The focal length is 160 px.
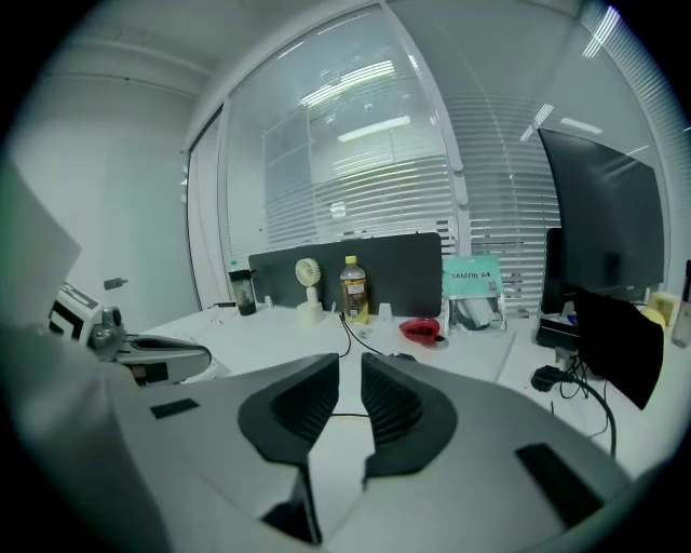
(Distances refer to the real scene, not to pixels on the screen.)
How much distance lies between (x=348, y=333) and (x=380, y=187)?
459 mm

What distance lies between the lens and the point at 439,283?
40.2 cm

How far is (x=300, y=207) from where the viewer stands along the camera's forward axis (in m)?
0.638

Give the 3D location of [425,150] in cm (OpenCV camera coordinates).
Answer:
(23.9, -38.2, 40.0)

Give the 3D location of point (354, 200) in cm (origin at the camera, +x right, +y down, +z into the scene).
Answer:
(2.3, -25.9, 53.2)

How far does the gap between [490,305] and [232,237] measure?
4.233ft

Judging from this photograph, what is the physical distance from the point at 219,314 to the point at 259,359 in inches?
20.73

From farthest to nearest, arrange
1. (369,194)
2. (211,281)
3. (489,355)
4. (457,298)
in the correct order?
(211,281)
(369,194)
(457,298)
(489,355)

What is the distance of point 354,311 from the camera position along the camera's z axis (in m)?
0.448

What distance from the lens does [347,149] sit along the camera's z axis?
0.510m

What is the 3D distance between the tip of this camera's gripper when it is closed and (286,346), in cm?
35.3

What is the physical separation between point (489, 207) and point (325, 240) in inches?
21.57

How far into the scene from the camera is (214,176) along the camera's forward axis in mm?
840

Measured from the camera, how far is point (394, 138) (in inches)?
17.00

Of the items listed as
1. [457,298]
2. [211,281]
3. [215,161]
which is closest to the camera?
[457,298]

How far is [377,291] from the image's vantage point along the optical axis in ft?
1.578

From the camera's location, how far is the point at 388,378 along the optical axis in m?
0.073

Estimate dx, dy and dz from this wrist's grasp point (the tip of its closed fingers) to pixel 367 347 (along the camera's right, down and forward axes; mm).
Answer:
(53, 115, 255)

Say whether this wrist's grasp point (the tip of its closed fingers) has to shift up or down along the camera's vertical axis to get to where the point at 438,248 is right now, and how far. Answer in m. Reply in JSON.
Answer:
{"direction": "up", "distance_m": 0.121}

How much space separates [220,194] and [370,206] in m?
1.037

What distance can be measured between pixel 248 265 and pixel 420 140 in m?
0.881

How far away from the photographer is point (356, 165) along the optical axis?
50.6 cm

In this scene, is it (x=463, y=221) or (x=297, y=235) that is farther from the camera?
(x=297, y=235)

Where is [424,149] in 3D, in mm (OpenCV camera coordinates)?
(236, -387, 401)

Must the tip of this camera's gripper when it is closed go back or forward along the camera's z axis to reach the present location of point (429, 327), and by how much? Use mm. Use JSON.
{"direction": "forward", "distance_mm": 266}
